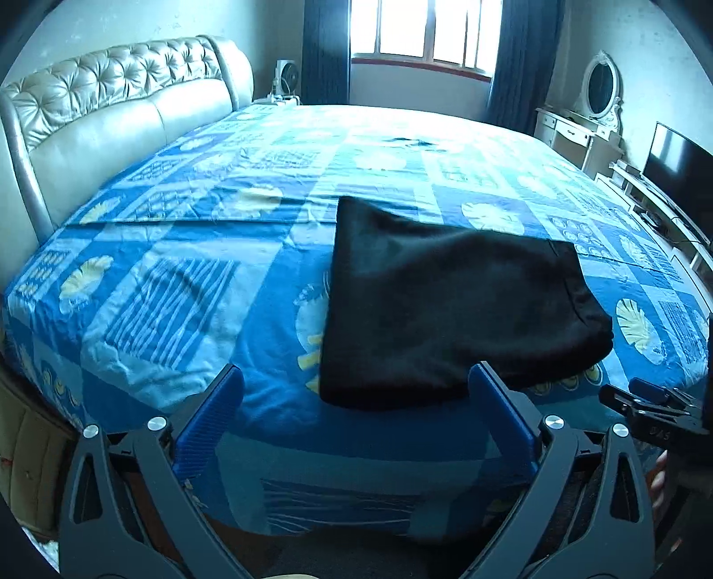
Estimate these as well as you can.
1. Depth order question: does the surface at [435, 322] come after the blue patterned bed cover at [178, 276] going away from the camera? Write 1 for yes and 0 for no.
0
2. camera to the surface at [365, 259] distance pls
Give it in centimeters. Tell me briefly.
24.5 cm, roughly.
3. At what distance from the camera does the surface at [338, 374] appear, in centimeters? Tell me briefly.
17.0 cm or so.
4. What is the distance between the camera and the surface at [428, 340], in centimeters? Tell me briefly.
Depth: 19.1 cm.
